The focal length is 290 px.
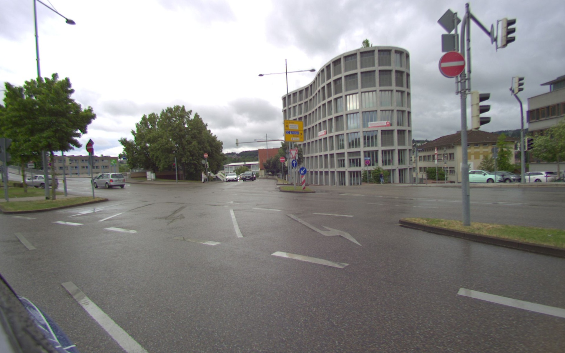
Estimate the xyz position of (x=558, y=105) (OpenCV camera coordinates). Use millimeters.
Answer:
(39697, -9622, 41547)

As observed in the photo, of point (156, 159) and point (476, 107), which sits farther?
point (156, 159)

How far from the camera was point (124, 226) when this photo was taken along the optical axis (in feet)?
30.0

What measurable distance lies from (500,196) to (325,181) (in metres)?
50.5

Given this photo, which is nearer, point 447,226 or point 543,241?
point 543,241

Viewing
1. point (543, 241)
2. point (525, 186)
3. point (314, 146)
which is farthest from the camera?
point (314, 146)

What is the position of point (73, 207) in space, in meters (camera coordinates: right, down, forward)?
(-10.36, 1.57, 14.85)

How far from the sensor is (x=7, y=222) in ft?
33.8

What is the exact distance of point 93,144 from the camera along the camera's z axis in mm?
17532

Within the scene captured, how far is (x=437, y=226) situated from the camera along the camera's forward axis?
7.06 meters

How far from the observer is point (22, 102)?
1485 centimetres

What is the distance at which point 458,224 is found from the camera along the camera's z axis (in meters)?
7.19

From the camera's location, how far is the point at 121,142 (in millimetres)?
47138

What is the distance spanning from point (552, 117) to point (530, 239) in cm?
5184

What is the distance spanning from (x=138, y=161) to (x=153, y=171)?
14.5ft

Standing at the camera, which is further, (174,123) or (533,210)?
(174,123)

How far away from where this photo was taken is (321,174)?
222 ft

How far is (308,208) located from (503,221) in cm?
643

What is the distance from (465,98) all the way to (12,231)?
12.9m

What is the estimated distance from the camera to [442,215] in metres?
9.48

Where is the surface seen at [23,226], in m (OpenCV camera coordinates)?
(-8.15, 1.59, 9.38)

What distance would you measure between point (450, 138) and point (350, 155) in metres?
38.7

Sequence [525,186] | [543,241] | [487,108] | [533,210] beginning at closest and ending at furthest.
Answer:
[543,241] < [487,108] < [533,210] < [525,186]
